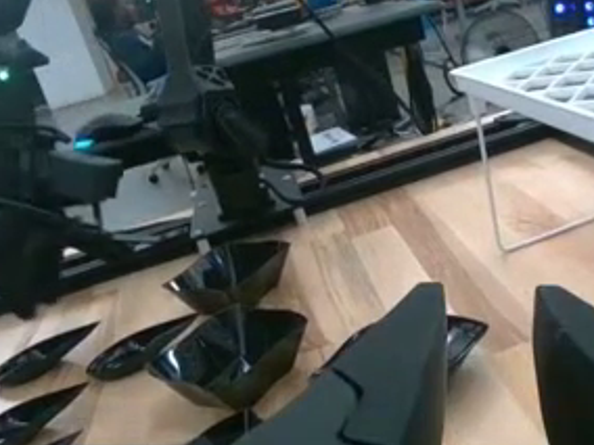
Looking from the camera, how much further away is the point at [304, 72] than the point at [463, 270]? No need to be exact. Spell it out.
Sixty-eight centimetres.
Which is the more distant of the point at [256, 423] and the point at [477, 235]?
The point at [477, 235].
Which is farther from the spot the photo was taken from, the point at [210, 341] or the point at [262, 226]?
The point at [262, 226].
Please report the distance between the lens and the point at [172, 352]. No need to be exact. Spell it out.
Forty-nine centimetres.
